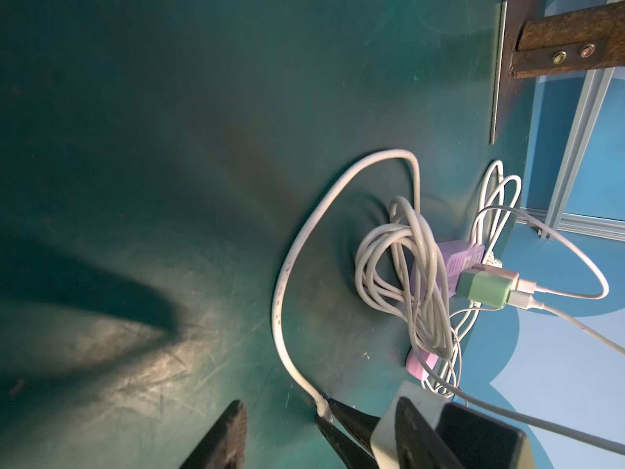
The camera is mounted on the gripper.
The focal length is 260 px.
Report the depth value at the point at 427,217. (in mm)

248 mm.

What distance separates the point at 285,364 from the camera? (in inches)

5.6 in.

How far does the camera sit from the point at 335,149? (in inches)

5.4 in.

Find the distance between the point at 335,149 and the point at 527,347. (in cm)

80.0 cm.

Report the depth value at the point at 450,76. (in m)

0.211 m.

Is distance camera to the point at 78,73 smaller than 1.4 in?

No.

